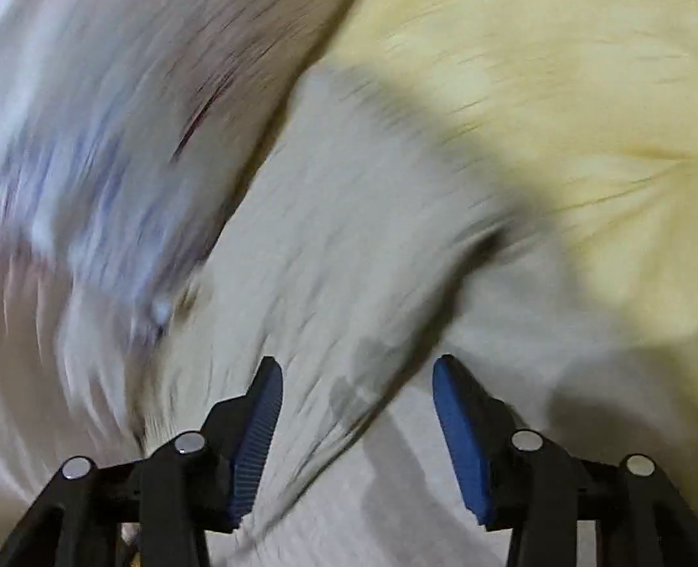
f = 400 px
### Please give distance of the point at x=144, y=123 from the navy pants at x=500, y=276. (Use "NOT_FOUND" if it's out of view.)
NOT_FOUND

### Find a yellow bedspread. Give the pixel, then the depth in inches. (Use "NOT_FOUND" if it's out of view.)
x=619, y=42, 3.7 inches

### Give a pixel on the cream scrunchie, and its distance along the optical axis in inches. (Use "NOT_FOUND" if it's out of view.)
NOT_FOUND

